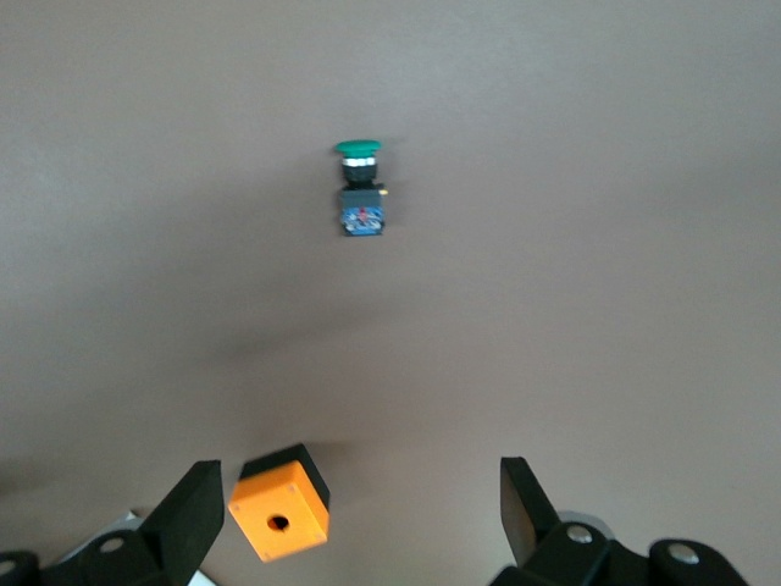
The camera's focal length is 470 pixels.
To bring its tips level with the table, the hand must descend 294 millimetres.
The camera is 429 millimetres above the table.
